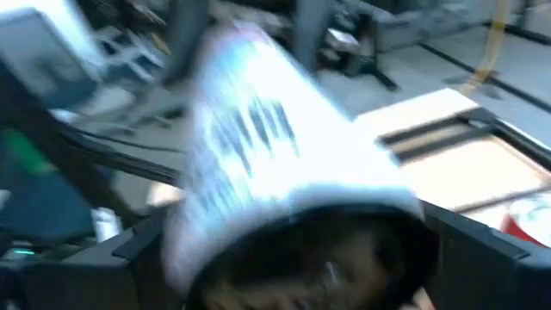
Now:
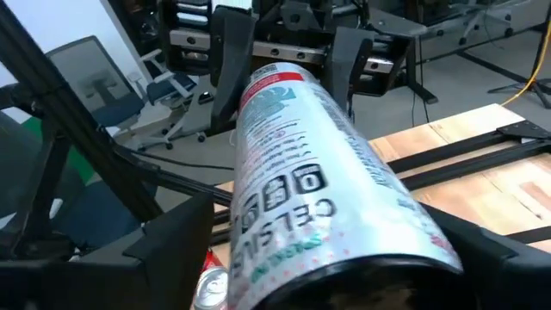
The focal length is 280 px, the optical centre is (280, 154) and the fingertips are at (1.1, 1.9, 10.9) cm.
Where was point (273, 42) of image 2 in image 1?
[233, 2]
